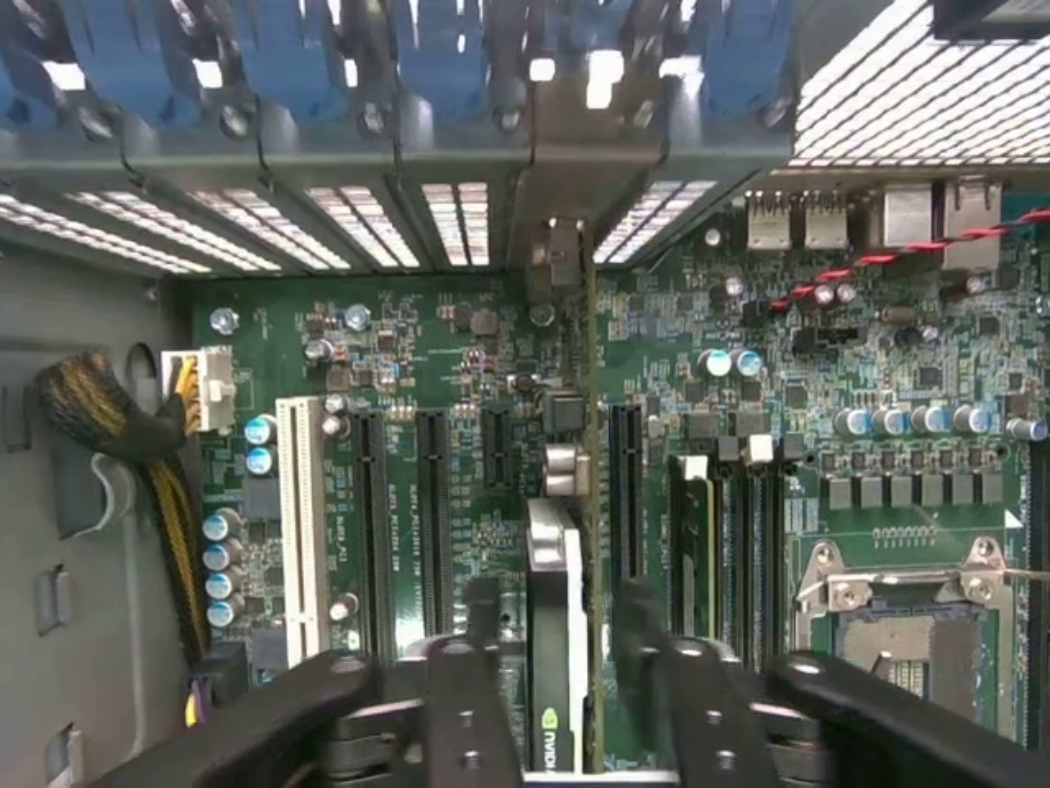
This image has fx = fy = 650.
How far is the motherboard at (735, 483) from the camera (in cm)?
21.4
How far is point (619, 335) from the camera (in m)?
0.208
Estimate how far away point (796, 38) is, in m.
0.087
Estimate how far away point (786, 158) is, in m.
0.101
